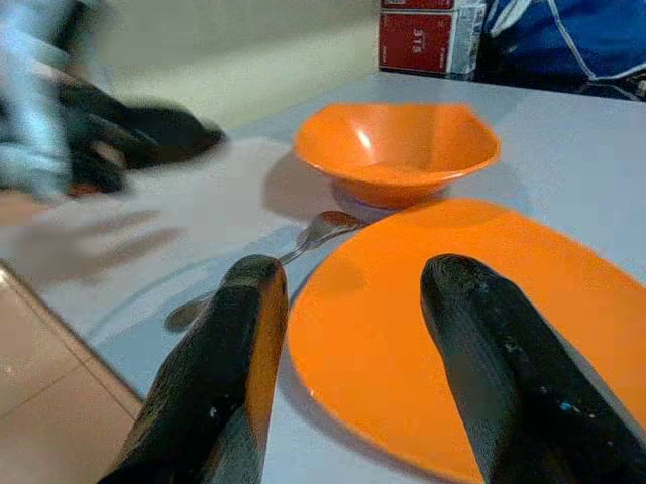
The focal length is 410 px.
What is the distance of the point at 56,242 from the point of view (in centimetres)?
34.0

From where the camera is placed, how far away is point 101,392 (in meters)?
0.226

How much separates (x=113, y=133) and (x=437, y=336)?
18.2cm

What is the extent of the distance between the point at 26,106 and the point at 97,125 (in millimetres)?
28

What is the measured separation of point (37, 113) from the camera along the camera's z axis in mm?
183

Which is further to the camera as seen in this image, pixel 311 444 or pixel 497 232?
pixel 497 232

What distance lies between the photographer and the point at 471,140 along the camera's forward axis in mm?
369

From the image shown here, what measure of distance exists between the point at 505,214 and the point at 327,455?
233 mm

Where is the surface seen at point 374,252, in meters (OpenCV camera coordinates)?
(0.039, 0.012, 0.297)

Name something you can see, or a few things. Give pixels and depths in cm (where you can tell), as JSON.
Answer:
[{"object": "plate", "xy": [389, 328]}, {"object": "bowl", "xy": [397, 150], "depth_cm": 42.2}]

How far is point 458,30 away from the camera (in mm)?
733

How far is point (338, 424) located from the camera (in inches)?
7.52

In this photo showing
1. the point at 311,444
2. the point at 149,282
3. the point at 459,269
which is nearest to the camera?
the point at 459,269

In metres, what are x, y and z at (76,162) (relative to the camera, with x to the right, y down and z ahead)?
(-0.119, -0.036, 0.196)

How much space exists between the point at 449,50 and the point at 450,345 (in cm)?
79.0

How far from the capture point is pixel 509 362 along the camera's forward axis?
6.1 cm

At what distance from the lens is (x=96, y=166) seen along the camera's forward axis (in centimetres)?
20.1

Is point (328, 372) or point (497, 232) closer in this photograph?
point (328, 372)
